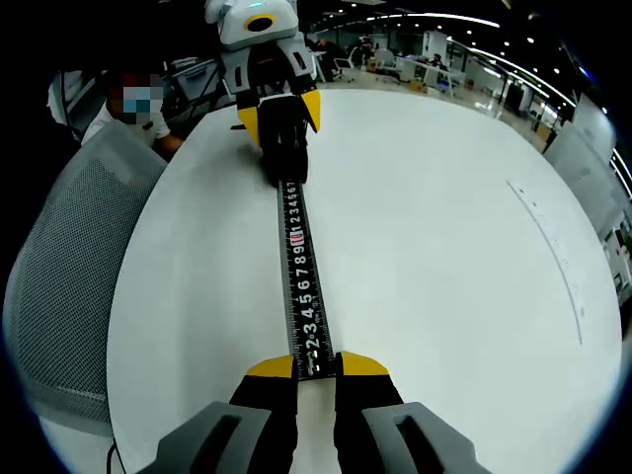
> distance from camera to the spot at pixel (386, 237)? Tell me briefly.
17 centimetres from the camera.
> quick q: the spot at pixel (267, 276) farther from cam than the spot at pixel (455, 119)? (yes/no)
No
> Distance of the spot at pixel (436, 343) from the lens? Tell me briefly.
Close to 12 centimetres.
> what is distance of the spot at pixel (299, 242) to the camera
Tell me briefly.
Its depth is about 16 centimetres.
> What is the distance between the spot at pixel (436, 343) and the spot at pixel (177, 402), measured point to point? Tell me briefly.
approx 20 centimetres
> How far from the spot at pixel (267, 276) is the spot at pixel (347, 234)? Tell me briefly.
That's roughly 7 centimetres.
> How far from the camera would you say the spot at pixel (347, 234) is? Tell me briefly.
It's roughly 18 centimetres from the lens.
